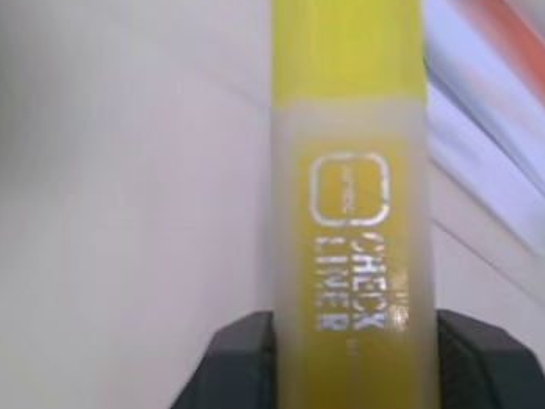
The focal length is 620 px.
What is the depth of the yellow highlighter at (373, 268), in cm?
8.9
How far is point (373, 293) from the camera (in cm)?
8.8
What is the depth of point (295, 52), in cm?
9.6
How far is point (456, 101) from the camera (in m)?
0.331
